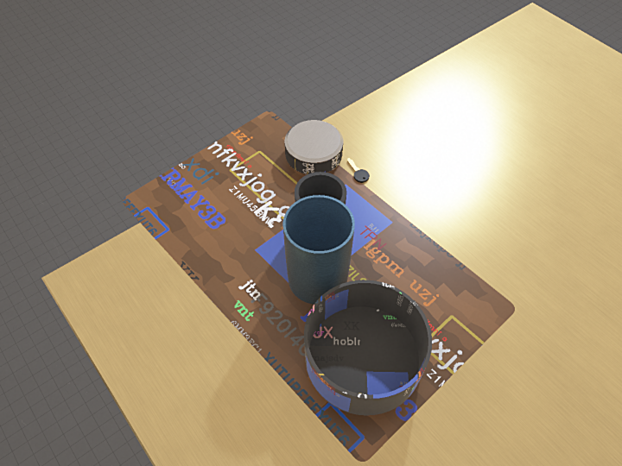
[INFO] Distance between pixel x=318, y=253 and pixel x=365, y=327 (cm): 13.4
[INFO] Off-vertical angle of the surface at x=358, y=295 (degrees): 1
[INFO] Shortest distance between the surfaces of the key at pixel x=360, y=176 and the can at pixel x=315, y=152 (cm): 0.9
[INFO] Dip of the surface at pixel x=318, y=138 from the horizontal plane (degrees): 0
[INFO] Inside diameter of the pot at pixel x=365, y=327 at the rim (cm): 13.1
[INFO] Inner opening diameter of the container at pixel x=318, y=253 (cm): 7.4
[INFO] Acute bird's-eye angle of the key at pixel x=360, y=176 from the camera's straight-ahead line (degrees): 19
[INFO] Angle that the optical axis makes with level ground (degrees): 55
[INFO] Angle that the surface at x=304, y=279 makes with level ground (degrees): 89
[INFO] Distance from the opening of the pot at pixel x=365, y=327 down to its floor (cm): 5.7
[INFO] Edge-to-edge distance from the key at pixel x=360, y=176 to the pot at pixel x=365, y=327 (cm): 19.8
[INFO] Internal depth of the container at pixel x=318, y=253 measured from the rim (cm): 11.7
